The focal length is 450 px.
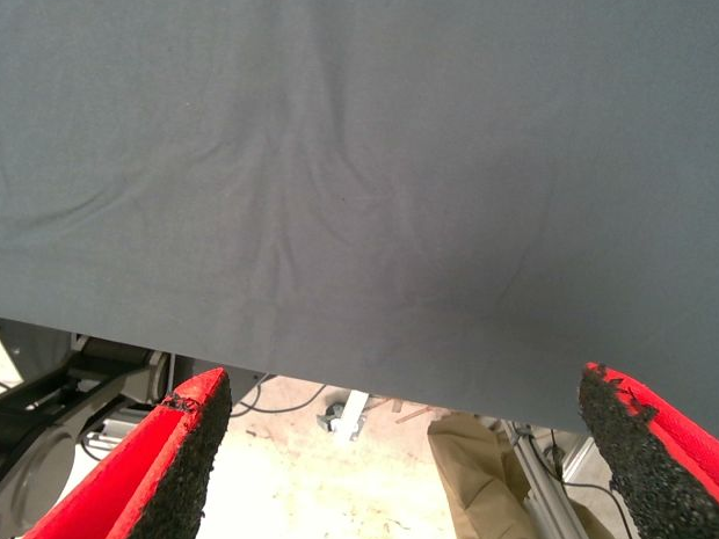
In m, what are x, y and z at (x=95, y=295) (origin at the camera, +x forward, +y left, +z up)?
(0.289, 0.170, -0.016)

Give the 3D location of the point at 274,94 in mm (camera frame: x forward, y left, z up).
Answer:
(246, 47, 98)

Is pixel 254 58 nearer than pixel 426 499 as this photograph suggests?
Yes

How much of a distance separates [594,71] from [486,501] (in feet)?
3.41

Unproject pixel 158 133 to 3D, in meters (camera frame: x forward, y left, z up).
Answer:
(0.253, 0.115, 0.077)

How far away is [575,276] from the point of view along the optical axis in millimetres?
289

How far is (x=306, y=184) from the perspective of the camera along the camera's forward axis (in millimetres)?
266

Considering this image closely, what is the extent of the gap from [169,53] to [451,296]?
218 mm

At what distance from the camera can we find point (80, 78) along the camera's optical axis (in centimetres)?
24.2

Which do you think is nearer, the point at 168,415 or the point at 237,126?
the point at 168,415

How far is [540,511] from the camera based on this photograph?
0.88 meters

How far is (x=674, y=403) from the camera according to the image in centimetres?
32.2

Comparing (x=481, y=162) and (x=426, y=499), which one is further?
(x=426, y=499)

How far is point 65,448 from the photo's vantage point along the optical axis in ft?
1.88

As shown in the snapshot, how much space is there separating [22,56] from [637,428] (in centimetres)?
31.5

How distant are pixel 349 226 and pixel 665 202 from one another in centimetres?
19.9

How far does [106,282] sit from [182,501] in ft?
0.82

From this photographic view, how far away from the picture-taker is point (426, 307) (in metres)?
0.30

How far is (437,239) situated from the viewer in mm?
279

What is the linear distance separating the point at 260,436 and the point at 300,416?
0.508 feet

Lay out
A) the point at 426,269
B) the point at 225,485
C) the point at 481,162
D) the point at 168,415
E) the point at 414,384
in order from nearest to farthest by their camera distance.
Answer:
the point at 168,415, the point at 481,162, the point at 426,269, the point at 414,384, the point at 225,485

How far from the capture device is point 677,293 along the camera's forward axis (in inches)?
11.59

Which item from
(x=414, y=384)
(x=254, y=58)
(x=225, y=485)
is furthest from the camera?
(x=225, y=485)
